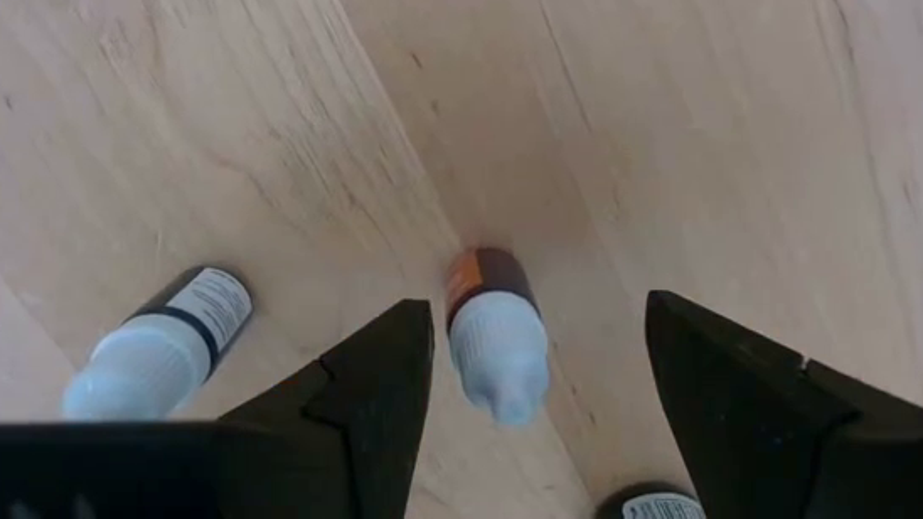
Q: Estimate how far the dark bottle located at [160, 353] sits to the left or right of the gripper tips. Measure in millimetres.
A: 72 mm left.
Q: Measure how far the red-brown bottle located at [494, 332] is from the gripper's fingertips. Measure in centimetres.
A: ~1.1 cm.
